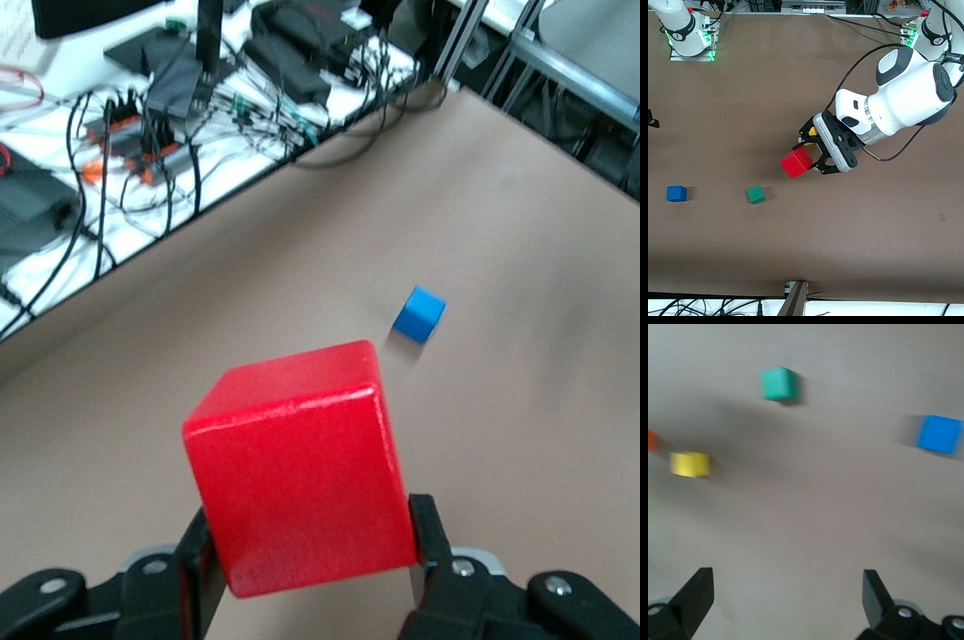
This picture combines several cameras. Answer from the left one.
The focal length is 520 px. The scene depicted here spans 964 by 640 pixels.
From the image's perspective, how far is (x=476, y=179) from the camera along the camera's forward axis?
1.037 metres

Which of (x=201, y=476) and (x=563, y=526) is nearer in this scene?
(x=201, y=476)

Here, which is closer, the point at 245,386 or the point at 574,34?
the point at 245,386

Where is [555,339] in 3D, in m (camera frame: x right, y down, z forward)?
(0.382, 0.031, 0.814)

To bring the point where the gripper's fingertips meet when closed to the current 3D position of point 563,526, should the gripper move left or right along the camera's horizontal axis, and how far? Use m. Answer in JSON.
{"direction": "right", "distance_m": 0.300}

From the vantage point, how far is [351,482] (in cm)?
12.1

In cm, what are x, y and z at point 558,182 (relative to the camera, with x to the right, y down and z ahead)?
(53.5, -30.8, 112.8)

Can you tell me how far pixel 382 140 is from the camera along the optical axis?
1022 millimetres

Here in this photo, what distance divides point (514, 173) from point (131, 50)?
2.599ft

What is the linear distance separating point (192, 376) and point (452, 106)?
94.6 cm

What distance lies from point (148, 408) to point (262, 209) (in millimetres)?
371

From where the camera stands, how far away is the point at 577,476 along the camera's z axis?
0.663 meters

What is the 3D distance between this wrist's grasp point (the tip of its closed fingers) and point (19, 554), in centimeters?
41.9

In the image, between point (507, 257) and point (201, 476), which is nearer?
point (201, 476)

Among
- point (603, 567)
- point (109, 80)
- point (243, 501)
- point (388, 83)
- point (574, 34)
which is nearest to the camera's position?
point (243, 501)

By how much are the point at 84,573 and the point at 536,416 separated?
57.4cm

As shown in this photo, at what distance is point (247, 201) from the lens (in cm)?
80.8

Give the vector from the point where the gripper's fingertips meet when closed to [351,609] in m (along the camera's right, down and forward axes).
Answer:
(0.030, 0.220, 0.335)

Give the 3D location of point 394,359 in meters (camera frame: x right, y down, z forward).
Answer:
(0.101, 0.054, 0.700)

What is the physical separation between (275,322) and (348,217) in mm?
261

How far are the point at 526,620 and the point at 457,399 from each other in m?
0.606

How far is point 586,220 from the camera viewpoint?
106.6cm

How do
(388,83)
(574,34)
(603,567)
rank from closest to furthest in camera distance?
(603,567) < (388,83) < (574,34)

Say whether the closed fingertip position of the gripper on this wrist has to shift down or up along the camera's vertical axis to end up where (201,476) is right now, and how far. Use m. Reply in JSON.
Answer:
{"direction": "up", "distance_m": 0.027}

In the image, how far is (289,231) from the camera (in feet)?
2.605

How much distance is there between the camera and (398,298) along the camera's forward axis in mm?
771

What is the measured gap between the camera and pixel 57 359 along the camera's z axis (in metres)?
0.576
